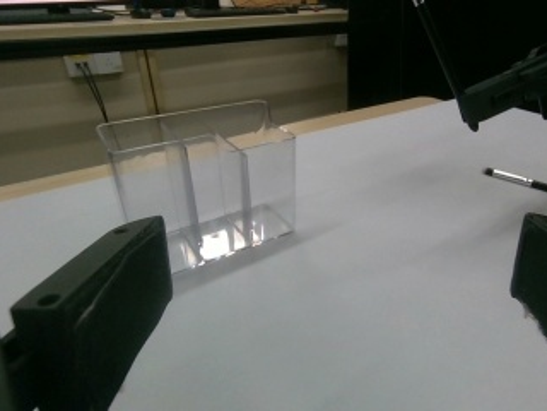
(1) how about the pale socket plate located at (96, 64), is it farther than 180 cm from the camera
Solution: no
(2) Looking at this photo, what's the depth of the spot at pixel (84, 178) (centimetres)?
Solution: 48 cm
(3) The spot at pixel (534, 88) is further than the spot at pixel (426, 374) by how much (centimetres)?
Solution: 5 cm
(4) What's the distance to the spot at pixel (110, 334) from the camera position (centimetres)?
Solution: 7 cm
